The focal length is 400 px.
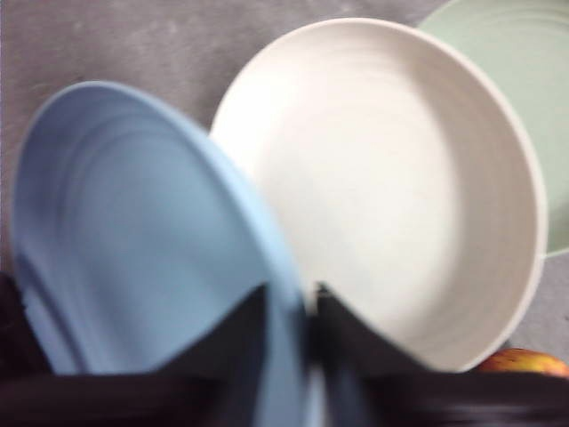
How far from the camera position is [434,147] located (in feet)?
0.655

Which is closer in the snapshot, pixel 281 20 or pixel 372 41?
pixel 372 41

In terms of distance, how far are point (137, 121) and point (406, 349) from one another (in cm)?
17.8

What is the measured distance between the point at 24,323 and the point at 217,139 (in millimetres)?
153

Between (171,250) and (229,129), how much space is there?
0.326 ft

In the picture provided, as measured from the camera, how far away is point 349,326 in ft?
0.323

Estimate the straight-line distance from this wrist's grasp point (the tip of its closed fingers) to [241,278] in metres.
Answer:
0.031

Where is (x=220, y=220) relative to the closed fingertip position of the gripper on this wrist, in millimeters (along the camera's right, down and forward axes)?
(-28, -24, 25)

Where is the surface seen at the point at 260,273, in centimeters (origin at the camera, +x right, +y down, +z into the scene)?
(-1.1, 2.2, 14.9)

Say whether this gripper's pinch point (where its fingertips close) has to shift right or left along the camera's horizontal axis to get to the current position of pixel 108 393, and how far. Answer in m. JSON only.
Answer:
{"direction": "left", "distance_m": 0.024}

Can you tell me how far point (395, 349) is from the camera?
0.088m

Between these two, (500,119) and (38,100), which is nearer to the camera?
(500,119)

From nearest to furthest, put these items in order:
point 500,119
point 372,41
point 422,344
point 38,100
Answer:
point 500,119 → point 372,41 → point 422,344 → point 38,100

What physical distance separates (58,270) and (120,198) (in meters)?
0.071

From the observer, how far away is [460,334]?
19.9 cm

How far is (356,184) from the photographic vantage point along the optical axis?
22.9 cm

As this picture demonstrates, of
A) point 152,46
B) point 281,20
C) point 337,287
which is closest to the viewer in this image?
point 337,287

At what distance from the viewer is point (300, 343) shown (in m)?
0.123

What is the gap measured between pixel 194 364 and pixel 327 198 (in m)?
0.170

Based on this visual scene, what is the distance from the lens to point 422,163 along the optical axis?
8.05 inches

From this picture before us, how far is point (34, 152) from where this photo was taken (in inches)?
7.87

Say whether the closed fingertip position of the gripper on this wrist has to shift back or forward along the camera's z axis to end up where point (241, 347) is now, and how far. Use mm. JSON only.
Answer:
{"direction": "back", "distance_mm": 43}

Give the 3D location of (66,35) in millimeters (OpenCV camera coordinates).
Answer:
(-174, -138, 313)

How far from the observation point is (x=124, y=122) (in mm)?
169

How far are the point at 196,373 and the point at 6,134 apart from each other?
0.281 meters

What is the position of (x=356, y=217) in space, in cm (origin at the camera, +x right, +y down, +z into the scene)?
(3.8, 0.2, 23.4)

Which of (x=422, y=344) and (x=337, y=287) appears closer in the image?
(x=422, y=344)
